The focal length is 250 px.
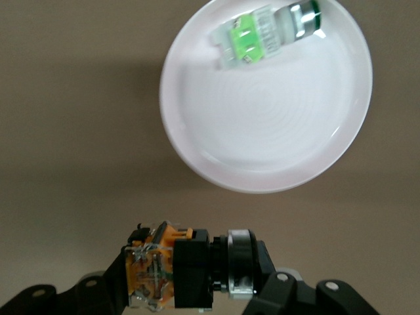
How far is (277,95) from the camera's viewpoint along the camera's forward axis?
240 millimetres

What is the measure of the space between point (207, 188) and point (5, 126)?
0.230 metres

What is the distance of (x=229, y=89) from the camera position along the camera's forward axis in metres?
0.240

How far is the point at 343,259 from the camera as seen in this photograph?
0.314 meters

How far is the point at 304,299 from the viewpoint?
0.102 m

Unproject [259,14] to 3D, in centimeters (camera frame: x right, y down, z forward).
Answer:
(3.6, -10.7, 18.7)

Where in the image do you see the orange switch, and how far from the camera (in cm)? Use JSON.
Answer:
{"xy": [169, 272], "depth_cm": 12.3}

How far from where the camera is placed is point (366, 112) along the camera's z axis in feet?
0.721

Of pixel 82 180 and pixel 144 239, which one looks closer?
pixel 144 239

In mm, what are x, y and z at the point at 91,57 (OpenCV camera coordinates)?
(-114, -96, 238)

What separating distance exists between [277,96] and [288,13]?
72 millimetres

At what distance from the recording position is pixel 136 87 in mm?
247

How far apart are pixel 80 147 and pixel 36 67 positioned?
0.287ft

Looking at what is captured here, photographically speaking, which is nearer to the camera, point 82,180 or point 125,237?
point 82,180

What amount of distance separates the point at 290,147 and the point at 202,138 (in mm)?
90

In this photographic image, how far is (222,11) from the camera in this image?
0.205 m

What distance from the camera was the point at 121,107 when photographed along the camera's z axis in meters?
0.256

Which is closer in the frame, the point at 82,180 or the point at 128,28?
the point at 128,28
